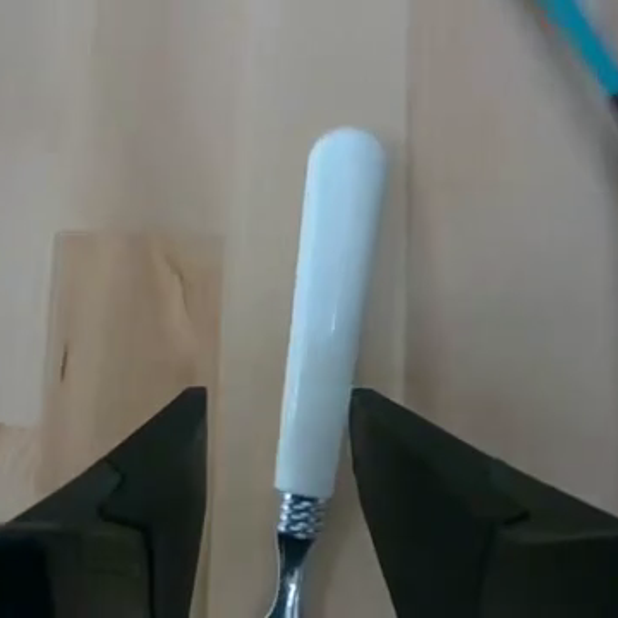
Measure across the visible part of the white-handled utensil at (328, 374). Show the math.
True size ~ 1.5 cm
Edge pixels: (287, 370), (352, 377)
Apparent size = sqrt((352 - 287)**2 + (377 - 370)**2) = 65 px
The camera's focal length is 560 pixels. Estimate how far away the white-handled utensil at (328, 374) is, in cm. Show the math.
Distance from the camera = focal length * true size / apparent size = 560 * 1.5 / 65 = 12.9 cm
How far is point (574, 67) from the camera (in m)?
0.134
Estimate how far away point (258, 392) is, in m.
0.133
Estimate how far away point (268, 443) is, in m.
0.131
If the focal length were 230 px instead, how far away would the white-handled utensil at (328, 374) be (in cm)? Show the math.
Distance from the camera = focal length * true size / apparent size = 230 * 1.5 / 65 = 5.3 cm
